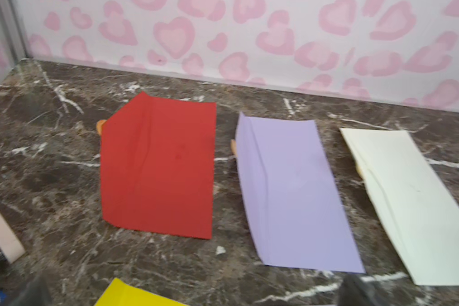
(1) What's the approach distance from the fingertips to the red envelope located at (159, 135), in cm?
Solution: The red envelope located at (159, 135) is 32.2 centimeters ahead.
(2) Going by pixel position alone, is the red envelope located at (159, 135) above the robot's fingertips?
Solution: Yes.
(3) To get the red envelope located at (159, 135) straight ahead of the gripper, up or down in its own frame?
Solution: To aim directly at the red envelope located at (159, 135), the end effector must shift, in its own frame, down.
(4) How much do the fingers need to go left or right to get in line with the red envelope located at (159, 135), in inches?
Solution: Best guess: 1.8 inches left.
